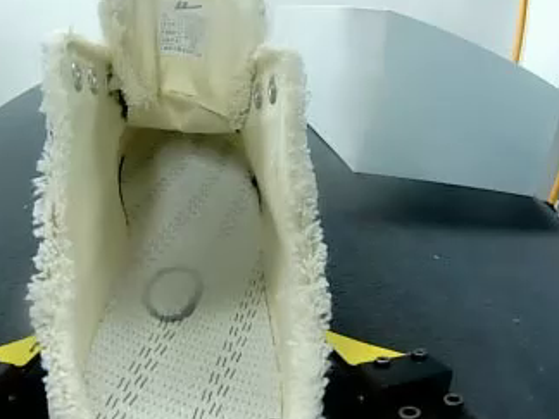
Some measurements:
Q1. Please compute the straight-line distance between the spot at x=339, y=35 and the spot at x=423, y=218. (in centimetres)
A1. 19.3 centimetres.

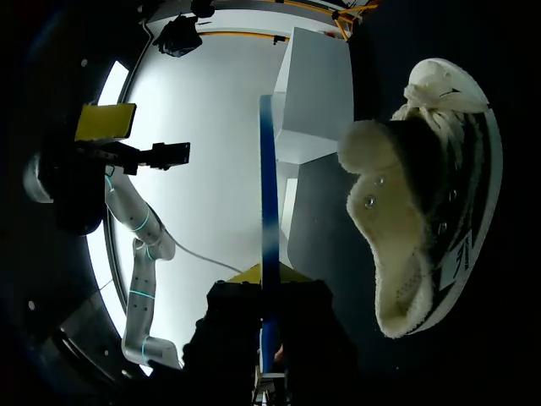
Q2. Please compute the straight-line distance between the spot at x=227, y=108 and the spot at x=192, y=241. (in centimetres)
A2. 125.2 centimetres.

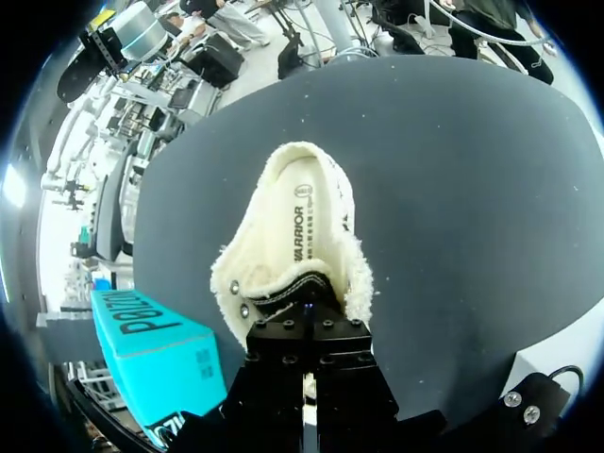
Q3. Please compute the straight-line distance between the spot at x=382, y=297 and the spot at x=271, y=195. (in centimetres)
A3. 13.4 centimetres.

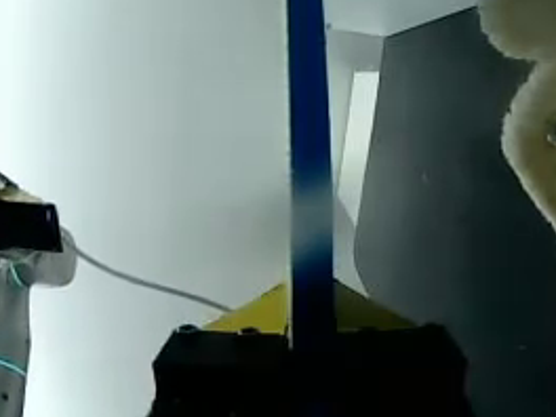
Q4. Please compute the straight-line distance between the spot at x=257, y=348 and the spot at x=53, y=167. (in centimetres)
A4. 170.9 centimetres.

